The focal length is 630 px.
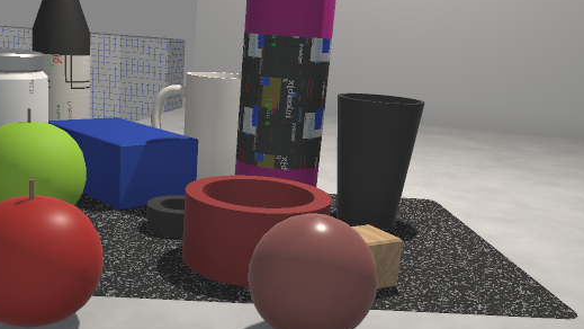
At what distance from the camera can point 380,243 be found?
394 millimetres

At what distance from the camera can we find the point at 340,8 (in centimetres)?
122.7

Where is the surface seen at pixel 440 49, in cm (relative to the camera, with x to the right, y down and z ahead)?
(27.3, -21.2, 121.2)

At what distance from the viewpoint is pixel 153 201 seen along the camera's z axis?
485mm

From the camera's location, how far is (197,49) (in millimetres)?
1286

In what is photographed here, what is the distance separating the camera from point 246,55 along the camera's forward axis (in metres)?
0.542

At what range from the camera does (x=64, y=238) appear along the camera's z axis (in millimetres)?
290

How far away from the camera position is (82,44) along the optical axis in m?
0.653

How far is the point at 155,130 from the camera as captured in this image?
0.595m

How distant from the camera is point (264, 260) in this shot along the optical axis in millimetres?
304

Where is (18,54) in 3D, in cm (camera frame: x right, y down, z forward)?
(-22.1, -8.9, 50.0)
